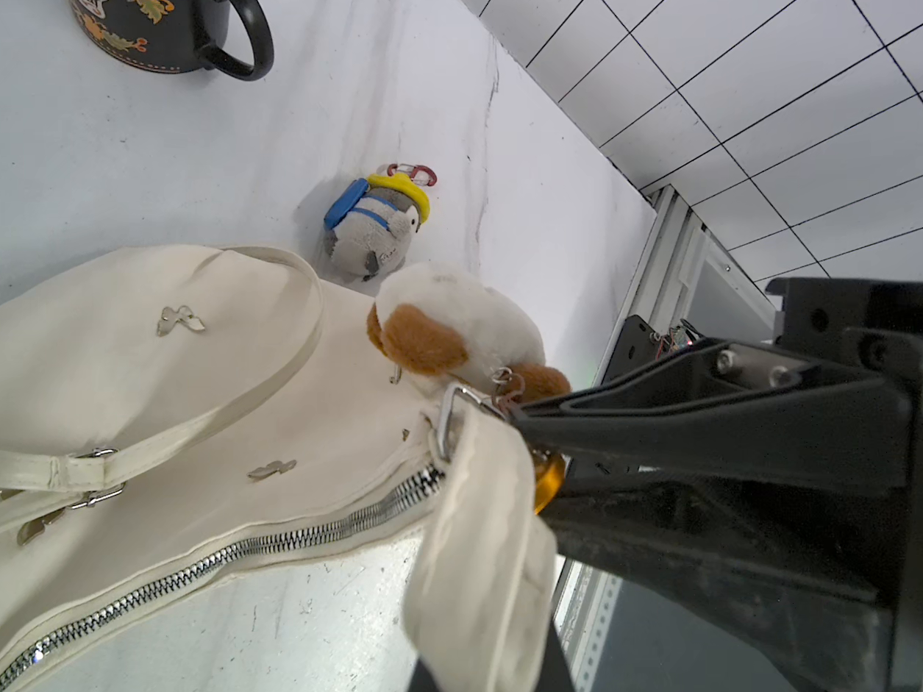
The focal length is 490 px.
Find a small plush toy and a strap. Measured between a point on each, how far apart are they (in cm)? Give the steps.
Small plush toy: at (375, 218), depth ≈ 36.5 cm
Strap: at (46, 476), depth ≈ 25.0 cm
Difference in the image plane ≈ 20.0 cm
Depth difference = 36.5 - 25.0 = 11.5 cm
Total distance = √(difference in the image plane² + depth difference²) = √(20.0² + 11.5²) = 23.1 cm
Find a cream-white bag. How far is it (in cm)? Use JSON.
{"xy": [184, 353], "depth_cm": 31.7}
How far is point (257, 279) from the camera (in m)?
0.36
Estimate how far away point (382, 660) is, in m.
0.35
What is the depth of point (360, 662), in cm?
33.9
